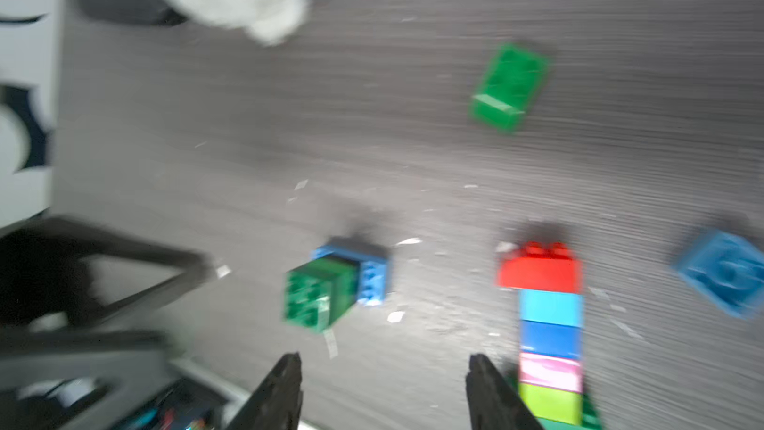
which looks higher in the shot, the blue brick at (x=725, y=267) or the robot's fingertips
The blue brick at (x=725, y=267) is higher in the shot.
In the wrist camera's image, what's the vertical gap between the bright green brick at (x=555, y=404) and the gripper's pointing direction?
Go 0.115 m down.
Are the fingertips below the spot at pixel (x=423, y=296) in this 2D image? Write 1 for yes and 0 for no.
1.
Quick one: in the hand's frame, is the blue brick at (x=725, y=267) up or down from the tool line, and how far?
Move the gripper 0.030 m down.
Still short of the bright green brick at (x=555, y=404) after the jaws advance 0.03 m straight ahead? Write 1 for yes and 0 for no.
1
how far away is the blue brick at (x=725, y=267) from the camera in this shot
It's roughly 0.180 m from the lens.
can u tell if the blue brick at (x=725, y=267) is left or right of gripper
Right!
